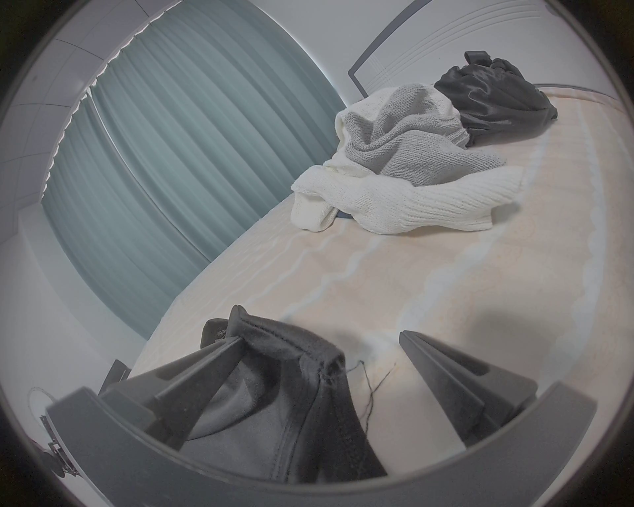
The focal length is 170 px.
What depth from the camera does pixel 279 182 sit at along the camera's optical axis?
49.41 inches

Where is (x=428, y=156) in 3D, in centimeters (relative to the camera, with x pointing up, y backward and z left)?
(8.1, -11.5, -9.3)

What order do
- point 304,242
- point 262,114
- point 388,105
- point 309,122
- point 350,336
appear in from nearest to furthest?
point 350,336 → point 388,105 → point 304,242 → point 262,114 → point 309,122

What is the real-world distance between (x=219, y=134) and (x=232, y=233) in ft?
2.556

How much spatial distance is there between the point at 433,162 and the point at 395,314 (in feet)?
0.405

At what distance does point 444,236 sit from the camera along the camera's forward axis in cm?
11.0

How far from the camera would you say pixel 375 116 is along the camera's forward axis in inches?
6.66

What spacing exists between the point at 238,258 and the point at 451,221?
534 millimetres

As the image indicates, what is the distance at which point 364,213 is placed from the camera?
0.166 m

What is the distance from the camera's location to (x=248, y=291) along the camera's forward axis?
25.9 cm

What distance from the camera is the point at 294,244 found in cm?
28.5

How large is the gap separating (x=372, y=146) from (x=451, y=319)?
6.75 inches

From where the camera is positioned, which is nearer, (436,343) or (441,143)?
(436,343)

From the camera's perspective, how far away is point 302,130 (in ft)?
3.792

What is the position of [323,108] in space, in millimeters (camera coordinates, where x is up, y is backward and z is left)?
(1170, -1126, -54)

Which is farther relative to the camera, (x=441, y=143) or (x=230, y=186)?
(x=230, y=186)

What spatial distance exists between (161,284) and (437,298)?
202.8cm

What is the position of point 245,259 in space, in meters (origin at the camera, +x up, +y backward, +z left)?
(-0.015, -0.434, 0.189)

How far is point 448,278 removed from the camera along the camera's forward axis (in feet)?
0.287

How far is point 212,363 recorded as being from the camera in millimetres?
62

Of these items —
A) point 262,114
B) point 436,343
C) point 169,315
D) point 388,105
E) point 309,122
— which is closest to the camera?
point 436,343

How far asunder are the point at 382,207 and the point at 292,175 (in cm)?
127.5

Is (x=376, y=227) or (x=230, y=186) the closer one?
(x=376, y=227)
